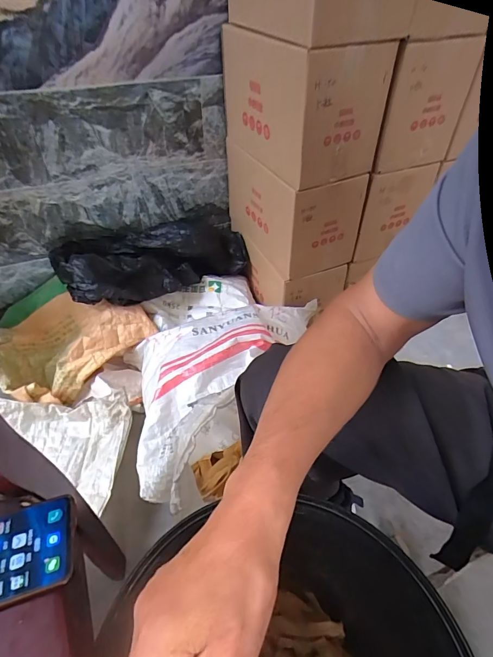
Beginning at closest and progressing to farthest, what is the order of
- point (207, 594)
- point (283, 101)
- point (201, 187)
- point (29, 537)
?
point (207, 594)
point (29, 537)
point (283, 101)
point (201, 187)

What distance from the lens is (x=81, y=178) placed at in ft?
3.12

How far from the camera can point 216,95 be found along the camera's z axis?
3.436 ft

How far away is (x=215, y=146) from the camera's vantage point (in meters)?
1.10

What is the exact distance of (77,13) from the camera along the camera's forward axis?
703 mm

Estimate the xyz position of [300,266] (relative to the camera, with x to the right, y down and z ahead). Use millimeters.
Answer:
(136, -157, 936)

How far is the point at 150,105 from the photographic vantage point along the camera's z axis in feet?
3.08

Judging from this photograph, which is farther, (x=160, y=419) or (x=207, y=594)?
(x=160, y=419)

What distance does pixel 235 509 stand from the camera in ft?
0.77

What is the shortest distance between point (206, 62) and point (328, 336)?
101.0 centimetres

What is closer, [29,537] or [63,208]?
[29,537]

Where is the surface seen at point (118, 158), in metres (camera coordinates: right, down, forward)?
(-0.333, -0.440, 0.962)

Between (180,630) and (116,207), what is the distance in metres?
1.04

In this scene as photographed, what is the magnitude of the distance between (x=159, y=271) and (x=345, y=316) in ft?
2.49

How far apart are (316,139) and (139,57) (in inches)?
20.41

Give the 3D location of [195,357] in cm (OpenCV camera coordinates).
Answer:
(-10.5, 6.0, 76.0)

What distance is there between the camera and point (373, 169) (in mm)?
854

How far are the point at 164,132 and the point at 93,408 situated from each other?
2.429 feet

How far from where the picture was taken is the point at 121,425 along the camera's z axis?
80.0 centimetres

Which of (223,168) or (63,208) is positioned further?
(223,168)

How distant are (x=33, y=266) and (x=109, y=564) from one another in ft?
2.61

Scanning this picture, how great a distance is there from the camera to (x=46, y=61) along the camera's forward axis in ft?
2.42

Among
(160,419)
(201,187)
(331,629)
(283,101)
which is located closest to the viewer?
(331,629)
